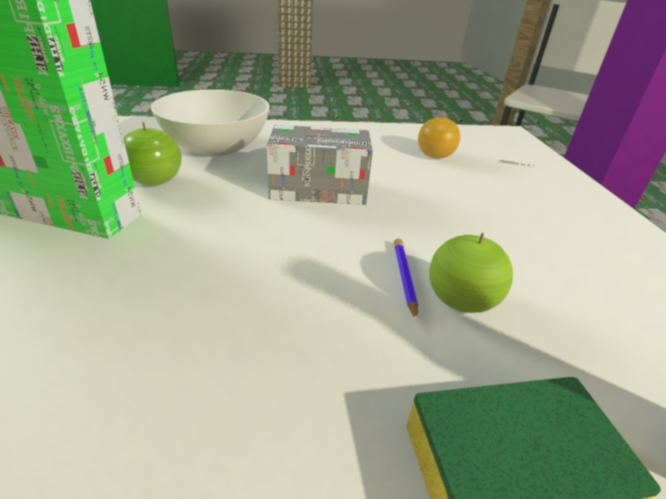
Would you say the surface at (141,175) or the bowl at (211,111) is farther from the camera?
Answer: the bowl at (211,111)
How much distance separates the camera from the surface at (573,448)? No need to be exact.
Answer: 235 mm
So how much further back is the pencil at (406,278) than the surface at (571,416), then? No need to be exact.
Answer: 141 mm
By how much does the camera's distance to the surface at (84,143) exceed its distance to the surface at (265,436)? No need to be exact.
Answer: 109 mm
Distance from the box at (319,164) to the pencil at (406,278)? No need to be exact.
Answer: 183 mm
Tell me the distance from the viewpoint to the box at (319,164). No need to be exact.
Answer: 492 mm
